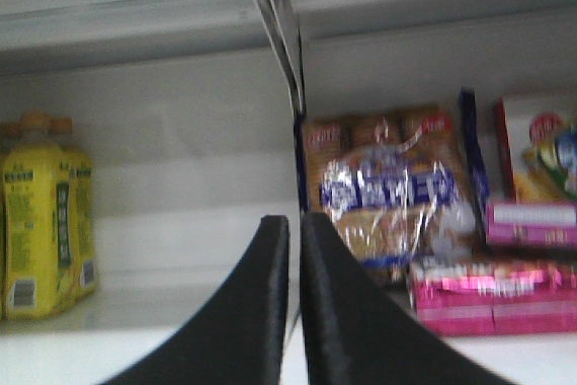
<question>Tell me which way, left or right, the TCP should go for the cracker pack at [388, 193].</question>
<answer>The cracker pack at [388, 193]? right.</answer>
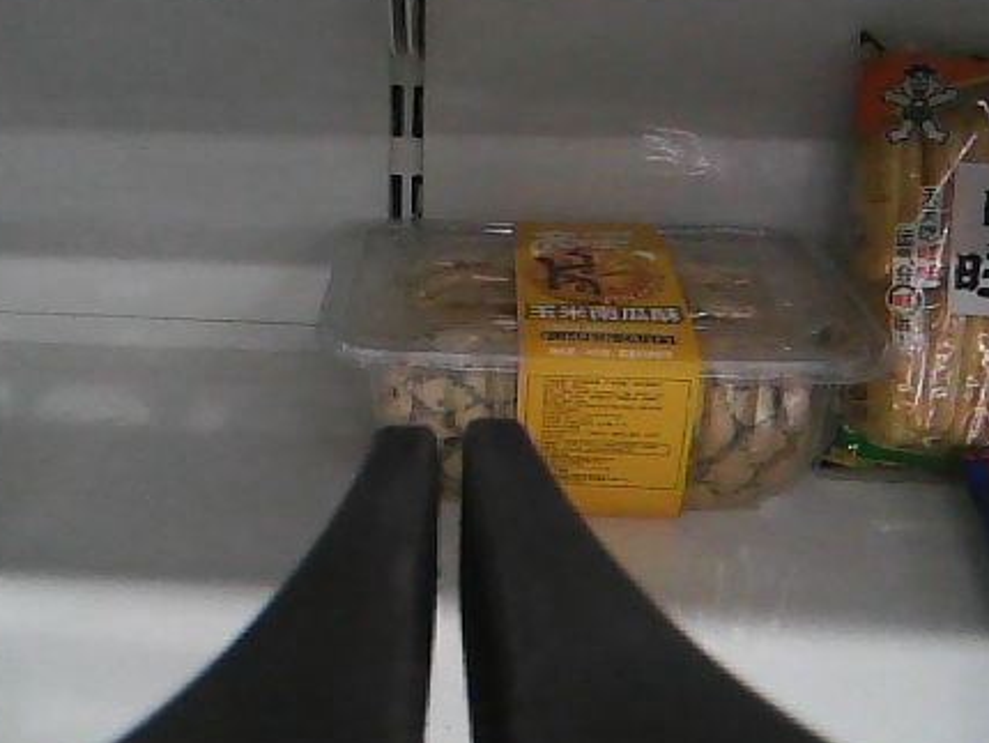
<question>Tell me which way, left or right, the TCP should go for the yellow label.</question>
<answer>The yellow label? right.</answer>
